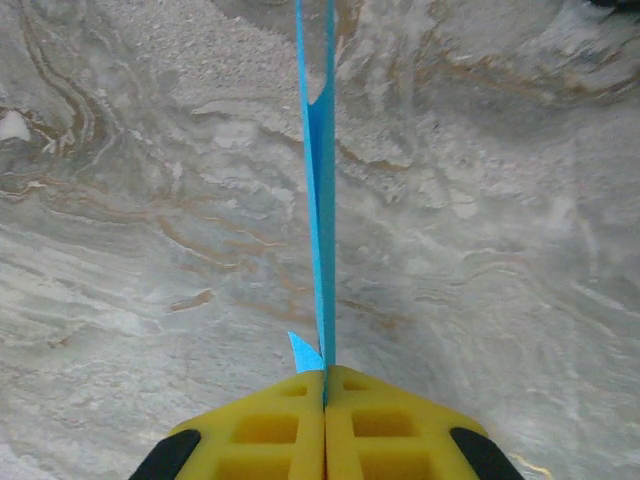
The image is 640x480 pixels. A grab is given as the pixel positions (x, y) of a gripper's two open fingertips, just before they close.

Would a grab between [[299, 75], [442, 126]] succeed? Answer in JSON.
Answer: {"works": false, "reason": "slips"}

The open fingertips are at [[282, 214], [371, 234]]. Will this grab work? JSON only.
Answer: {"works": true}

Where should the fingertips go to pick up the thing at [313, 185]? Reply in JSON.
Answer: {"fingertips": [[289, 209], [367, 205]]}

